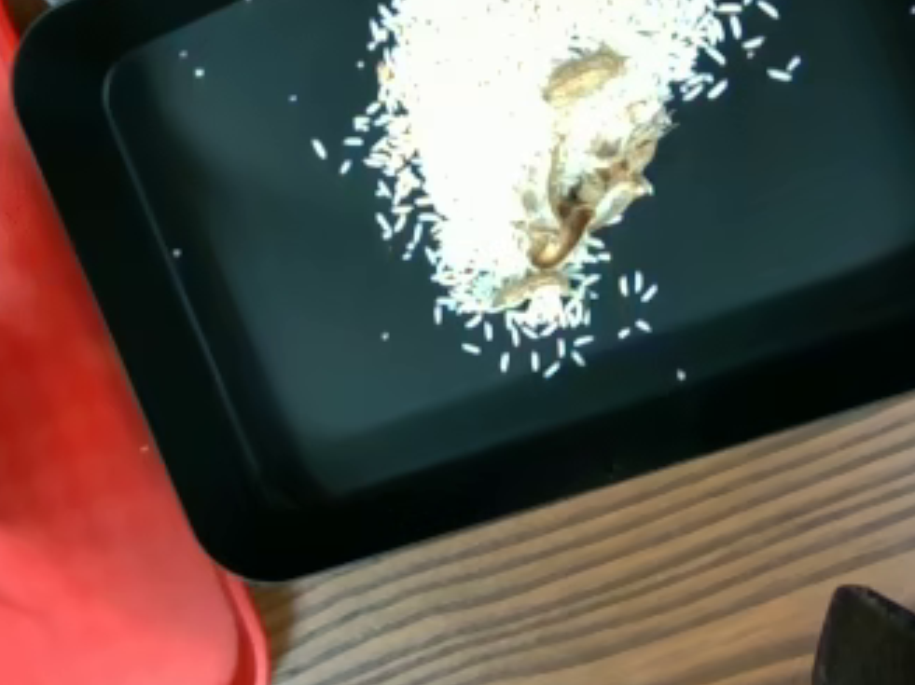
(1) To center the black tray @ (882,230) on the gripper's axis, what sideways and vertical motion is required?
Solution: To center the black tray @ (882,230) on the tool axis, the gripper moves 14.8 cm right and 2.3 cm down.
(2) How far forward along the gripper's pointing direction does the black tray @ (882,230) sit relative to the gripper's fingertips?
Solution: Along where the gripper points, the separation between its tips and the black tray @ (882,230) is 18.1 cm.
